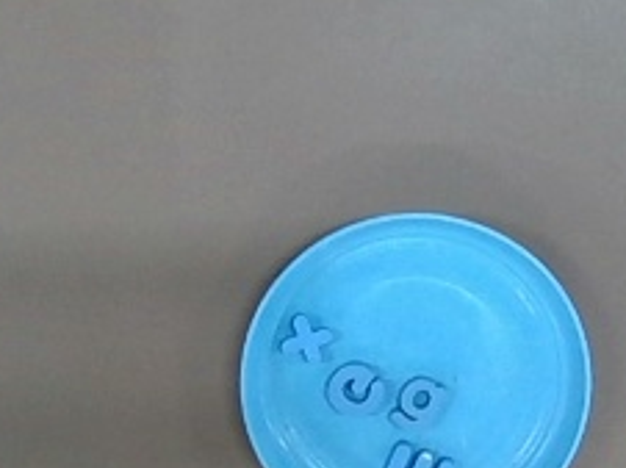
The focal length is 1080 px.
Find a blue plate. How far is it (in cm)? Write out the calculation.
Location: (416, 364)
Edge pixels: (242, 382), (591, 382)
Size in the image = 591 − 242 = 349 px
Physical size ≈ 19.7 cm
Distance from the camera = focal length × physical size / size in the image = 1080 × 19.7 / 349 = 61.0 cm
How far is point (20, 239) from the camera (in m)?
0.619
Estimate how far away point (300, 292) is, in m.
0.609
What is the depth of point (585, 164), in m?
0.604
